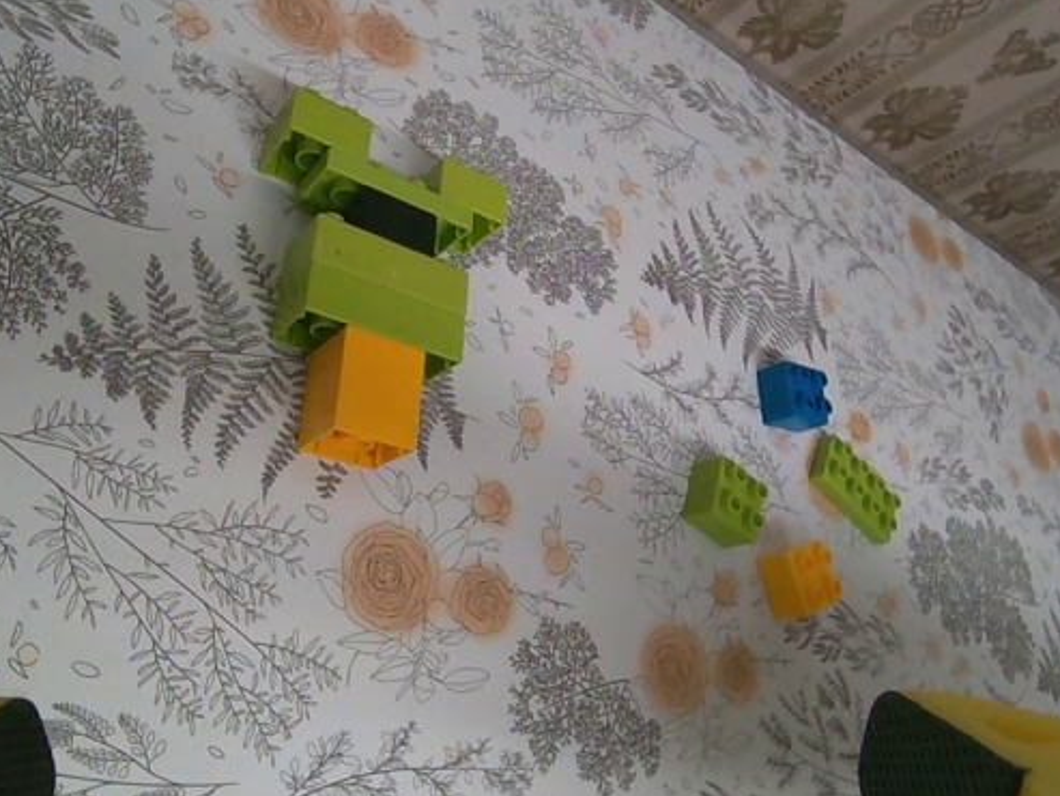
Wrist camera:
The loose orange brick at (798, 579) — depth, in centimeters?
40.5 centimeters, roughly.
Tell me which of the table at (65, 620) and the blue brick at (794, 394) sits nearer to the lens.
The table is closer.
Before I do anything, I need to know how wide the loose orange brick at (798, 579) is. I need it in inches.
About 1.5 inches across.
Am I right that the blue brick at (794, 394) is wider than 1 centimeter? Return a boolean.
true
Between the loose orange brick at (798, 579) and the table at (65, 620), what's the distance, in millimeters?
I'd say 327 millimeters.
